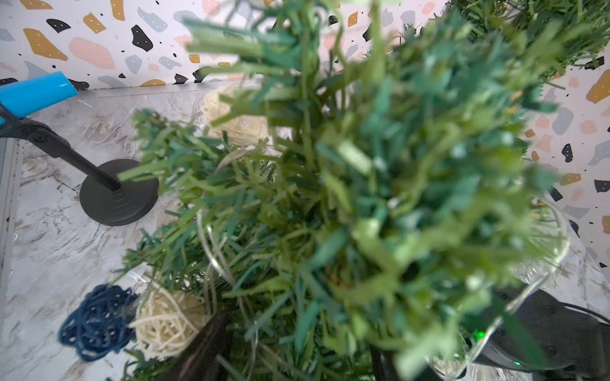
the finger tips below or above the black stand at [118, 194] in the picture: below
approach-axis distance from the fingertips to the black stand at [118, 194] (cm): 25.8
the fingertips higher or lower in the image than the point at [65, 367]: higher
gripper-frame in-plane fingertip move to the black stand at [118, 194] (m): left 0.305, down 0.068
